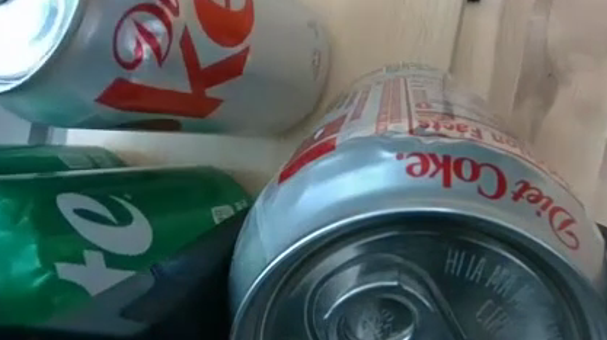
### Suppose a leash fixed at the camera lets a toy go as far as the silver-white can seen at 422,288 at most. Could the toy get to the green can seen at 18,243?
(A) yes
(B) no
B

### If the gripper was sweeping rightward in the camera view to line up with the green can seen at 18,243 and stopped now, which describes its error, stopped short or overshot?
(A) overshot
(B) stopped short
A

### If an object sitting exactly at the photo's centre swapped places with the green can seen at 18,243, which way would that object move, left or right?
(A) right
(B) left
B

